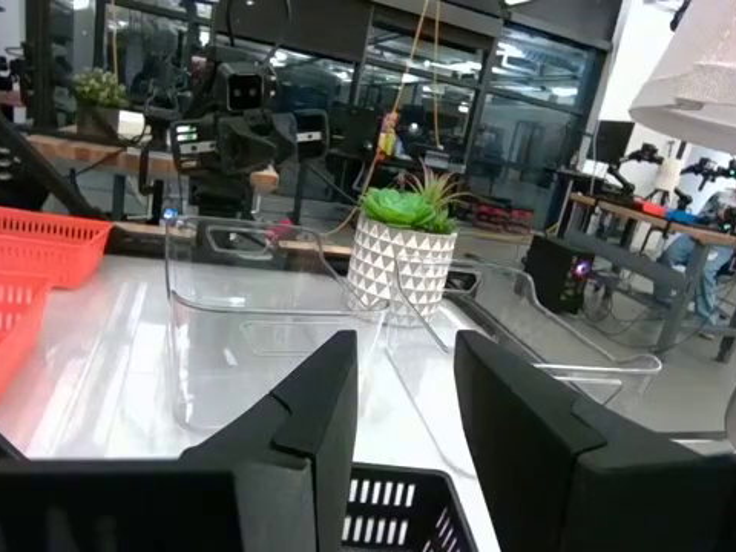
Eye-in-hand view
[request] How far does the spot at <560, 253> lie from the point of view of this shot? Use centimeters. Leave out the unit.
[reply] 337.3
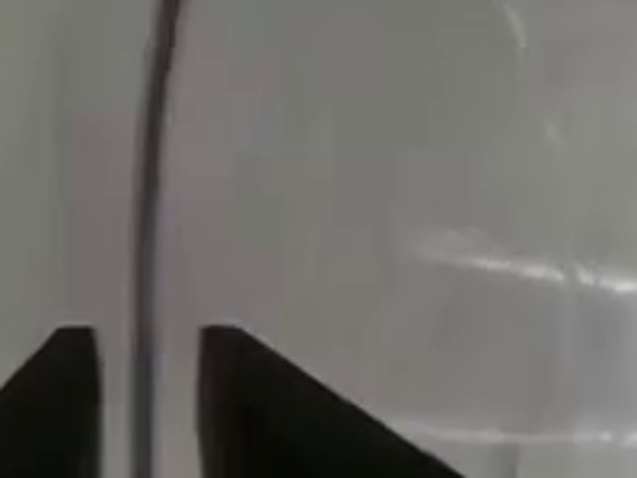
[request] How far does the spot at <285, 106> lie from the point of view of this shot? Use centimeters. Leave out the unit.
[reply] 18.1
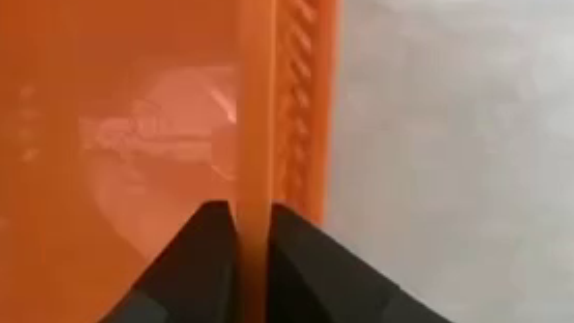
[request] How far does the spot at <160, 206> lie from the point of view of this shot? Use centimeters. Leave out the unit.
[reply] 17.8
